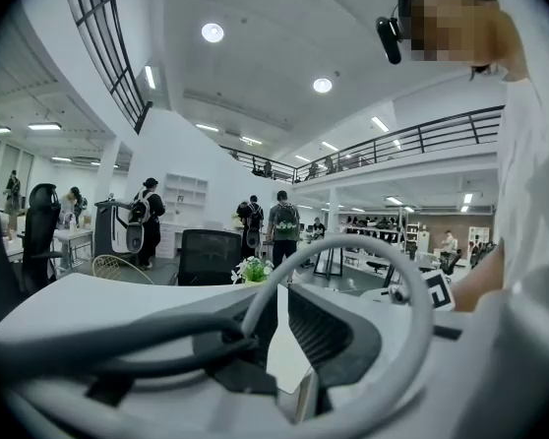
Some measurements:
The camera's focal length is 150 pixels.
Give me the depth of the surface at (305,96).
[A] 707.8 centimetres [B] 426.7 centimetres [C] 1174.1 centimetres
B
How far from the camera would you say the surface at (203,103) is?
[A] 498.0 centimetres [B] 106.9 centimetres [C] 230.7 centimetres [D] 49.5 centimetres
A
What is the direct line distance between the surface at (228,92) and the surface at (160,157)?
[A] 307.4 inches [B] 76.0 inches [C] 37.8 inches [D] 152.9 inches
D
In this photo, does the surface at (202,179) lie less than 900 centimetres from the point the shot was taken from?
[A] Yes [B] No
A
